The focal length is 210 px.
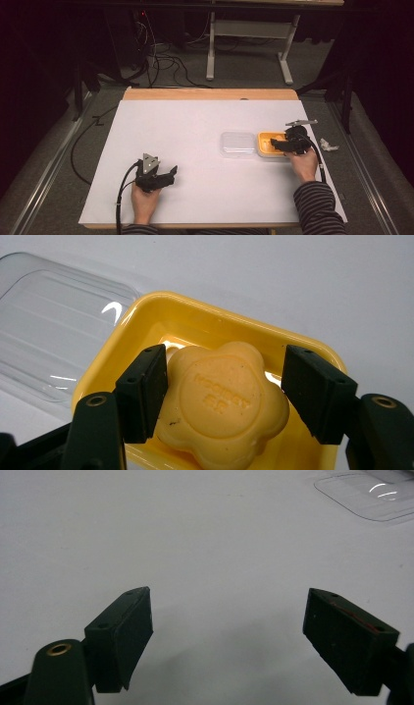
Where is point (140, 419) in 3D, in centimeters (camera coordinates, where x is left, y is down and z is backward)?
(2.1, 2.1, -6.7)

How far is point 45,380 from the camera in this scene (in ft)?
0.491

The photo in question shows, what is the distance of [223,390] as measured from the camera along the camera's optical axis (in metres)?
0.096

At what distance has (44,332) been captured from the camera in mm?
166

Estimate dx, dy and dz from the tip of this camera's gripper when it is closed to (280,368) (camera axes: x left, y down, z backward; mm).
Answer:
(-38, 4, -23)

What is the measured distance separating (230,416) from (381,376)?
0.124 meters

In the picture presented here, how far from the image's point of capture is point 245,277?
0.600 feet

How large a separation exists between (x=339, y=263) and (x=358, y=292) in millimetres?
34

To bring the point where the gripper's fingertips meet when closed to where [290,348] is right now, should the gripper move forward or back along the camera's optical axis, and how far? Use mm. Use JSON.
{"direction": "back", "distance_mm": 20}

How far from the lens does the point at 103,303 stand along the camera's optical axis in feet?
0.576

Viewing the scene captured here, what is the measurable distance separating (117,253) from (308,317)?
0.589ft

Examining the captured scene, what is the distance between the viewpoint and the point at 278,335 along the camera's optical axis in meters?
0.119

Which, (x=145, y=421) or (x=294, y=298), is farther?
(x=294, y=298)

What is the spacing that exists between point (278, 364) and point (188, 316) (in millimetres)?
64

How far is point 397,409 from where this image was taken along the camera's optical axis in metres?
0.061

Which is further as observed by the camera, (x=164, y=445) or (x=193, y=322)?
(x=193, y=322)

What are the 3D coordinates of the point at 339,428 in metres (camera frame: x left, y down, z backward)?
(-0.044, 0.025, -0.070)

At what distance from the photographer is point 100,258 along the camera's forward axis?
19.7 centimetres

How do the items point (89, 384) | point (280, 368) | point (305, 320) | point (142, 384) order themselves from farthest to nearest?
point (305, 320), point (280, 368), point (89, 384), point (142, 384)

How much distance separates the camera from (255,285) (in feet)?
0.588

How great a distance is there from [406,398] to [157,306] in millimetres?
175

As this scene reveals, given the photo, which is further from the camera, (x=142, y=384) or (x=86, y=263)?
(x=86, y=263)

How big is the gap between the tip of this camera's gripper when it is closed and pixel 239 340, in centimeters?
2.7

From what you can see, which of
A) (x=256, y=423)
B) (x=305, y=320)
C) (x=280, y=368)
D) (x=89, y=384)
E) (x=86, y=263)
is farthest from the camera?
(x=86, y=263)

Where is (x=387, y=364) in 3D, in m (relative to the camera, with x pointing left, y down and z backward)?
(-0.129, 0.009, -0.149)

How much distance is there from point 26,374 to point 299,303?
0.213m

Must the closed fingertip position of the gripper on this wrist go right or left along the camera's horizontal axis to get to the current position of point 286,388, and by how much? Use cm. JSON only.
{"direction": "right", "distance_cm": 2.7}
